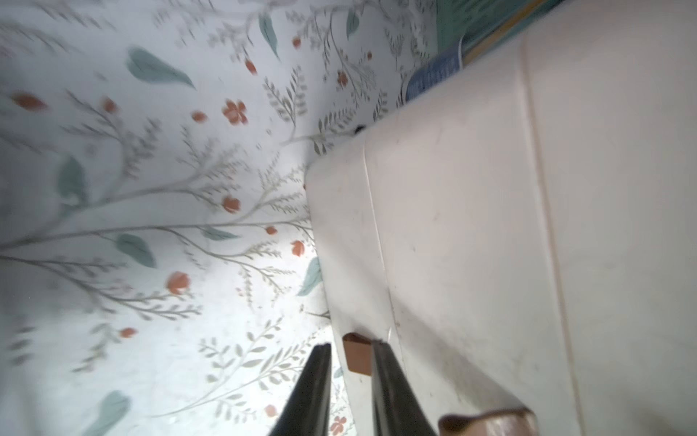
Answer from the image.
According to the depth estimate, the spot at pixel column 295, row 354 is 18 centimetres from the camera.
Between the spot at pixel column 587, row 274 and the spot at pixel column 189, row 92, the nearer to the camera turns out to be the spot at pixel column 587, row 274.
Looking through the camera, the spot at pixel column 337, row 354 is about 20 centimetres away.
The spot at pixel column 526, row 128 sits 8 centimetres from the camera.
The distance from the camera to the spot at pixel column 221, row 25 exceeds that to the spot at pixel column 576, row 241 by 10 centimetres.
